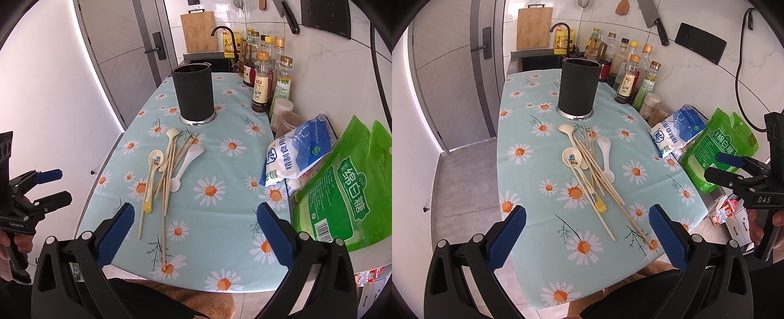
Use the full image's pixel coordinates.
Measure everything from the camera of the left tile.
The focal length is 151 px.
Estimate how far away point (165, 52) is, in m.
1.034
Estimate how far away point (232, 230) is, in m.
0.243
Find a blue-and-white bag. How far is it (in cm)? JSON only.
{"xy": [298, 153], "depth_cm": 23.6}
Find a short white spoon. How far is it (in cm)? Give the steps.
Pixel: (187, 161)
Endpoints: (170, 189), (200, 143)
Apparent size = √((200 − 170)² + (189 − 143)²) = 55 px
Real size ≈ 12.9 cm
Distance = focal length × real size / apparent size = 151 × 12.9 / 55 = 35.4 cm
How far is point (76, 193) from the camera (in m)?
1.171
